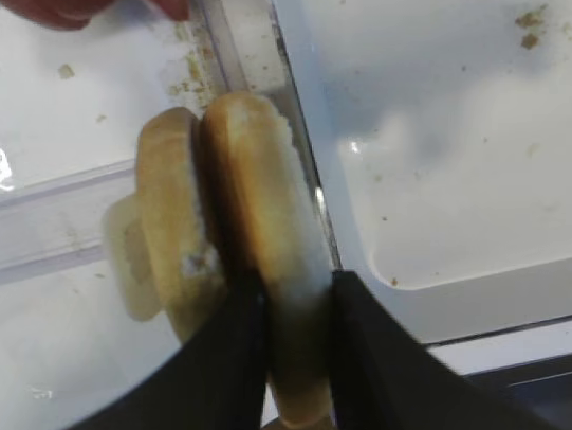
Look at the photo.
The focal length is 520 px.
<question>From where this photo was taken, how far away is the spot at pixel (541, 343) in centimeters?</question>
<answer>23 centimetres</answer>
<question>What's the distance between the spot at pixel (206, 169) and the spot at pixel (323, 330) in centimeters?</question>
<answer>5 centimetres</answer>
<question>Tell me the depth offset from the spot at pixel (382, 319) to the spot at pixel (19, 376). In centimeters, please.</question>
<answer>15 centimetres</answer>
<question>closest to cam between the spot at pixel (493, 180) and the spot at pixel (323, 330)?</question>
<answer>the spot at pixel (323, 330)</answer>
